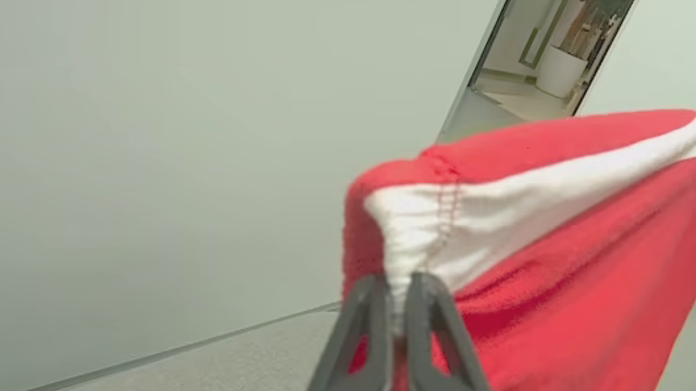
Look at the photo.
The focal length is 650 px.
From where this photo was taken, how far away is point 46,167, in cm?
Around 77.3 centimeters
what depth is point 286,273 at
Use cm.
Around 124.1 centimeters
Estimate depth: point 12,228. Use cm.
Around 77.5 centimeters
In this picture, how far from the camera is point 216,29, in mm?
Around 852 millimeters
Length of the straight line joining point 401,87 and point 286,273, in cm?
Around 41.2 centimeters
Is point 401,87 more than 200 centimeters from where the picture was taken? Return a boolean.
False
